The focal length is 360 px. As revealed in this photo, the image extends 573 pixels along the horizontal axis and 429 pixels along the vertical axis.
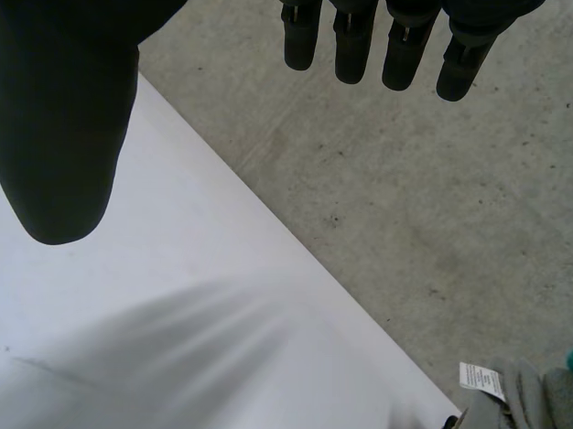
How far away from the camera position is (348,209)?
2.113 ft

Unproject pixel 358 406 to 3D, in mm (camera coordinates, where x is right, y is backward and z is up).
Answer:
(72, -363, -193)

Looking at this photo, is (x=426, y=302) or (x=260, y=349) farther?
(x=426, y=302)

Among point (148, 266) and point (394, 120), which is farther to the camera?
point (394, 120)

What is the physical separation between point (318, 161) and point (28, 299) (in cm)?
52.3

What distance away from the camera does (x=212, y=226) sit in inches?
17.41

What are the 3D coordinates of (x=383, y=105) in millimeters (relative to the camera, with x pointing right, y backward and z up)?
(168, -620, 188)

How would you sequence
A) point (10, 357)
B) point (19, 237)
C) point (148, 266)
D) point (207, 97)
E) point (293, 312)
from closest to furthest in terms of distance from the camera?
point (10, 357) < point (19, 237) < point (148, 266) < point (293, 312) < point (207, 97)

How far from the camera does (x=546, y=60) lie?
537 millimetres

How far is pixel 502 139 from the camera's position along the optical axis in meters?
0.559

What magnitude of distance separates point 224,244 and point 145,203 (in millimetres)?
104

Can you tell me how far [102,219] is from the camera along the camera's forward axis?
30.2 cm

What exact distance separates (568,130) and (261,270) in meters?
0.497

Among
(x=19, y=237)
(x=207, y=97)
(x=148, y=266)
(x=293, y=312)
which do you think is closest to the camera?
(x=19, y=237)

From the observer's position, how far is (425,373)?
23.73 inches

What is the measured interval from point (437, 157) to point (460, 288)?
0.217 m

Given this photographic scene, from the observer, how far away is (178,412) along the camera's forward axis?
0.704ft

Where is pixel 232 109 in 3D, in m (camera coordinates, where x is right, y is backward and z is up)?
(-0.109, -0.719, 0.211)

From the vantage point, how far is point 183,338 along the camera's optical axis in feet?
0.862

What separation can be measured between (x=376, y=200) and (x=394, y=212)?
0.121 feet

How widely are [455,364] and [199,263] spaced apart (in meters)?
0.473

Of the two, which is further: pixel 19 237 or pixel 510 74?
pixel 510 74

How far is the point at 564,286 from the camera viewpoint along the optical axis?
0.535 metres
